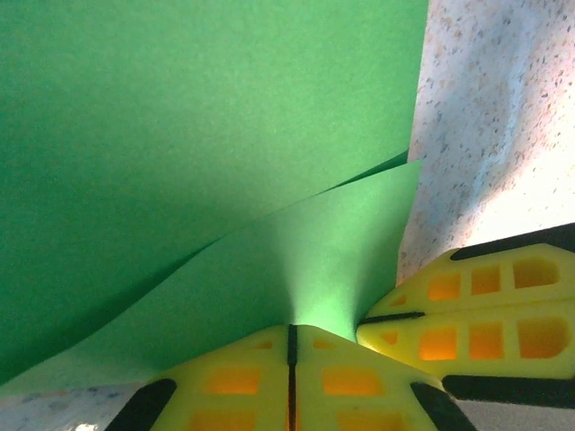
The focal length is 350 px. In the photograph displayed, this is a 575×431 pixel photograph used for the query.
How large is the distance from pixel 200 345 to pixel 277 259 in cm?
2.4

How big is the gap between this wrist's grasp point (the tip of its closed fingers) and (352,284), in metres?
0.024

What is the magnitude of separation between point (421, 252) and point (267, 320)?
2.61 inches

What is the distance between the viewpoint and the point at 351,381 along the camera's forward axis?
0.225 ft

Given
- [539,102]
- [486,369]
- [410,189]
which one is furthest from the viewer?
[539,102]

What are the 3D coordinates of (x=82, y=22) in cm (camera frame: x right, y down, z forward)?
(-2.5, -2.3, 4.2)

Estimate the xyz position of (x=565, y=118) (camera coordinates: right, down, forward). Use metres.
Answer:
(0.127, -0.044, 0.157)

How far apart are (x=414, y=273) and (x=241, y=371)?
0.263ft

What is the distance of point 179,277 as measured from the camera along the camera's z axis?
0.207 feet

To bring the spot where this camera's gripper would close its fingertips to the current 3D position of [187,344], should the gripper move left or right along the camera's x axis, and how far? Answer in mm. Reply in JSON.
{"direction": "left", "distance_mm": 22}

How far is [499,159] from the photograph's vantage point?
13.1 centimetres

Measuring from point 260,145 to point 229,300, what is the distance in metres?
0.033

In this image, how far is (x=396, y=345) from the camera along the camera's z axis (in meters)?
0.099

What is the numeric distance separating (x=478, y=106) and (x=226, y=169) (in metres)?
0.088

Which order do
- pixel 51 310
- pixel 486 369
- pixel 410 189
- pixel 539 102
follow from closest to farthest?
pixel 51 310 → pixel 486 369 → pixel 410 189 → pixel 539 102

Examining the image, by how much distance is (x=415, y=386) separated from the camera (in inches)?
2.37

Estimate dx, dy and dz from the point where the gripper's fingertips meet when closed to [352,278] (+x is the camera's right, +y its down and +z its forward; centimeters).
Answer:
(1.7, -1.6, 0.5)

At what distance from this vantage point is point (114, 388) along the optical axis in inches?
2.64

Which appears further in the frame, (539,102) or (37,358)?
(539,102)

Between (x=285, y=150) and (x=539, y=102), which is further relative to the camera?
(x=539, y=102)

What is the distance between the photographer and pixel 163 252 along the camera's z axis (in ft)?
0.197

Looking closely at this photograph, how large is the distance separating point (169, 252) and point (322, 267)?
41 millimetres

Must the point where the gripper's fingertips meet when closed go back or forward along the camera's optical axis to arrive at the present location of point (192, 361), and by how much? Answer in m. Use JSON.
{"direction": "back", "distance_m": 0.024}

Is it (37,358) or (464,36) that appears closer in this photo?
(37,358)

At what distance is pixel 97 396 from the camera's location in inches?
2.58

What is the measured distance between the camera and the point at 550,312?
3.12 inches

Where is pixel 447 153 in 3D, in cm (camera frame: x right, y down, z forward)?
(5.0, -1.9, 10.7)
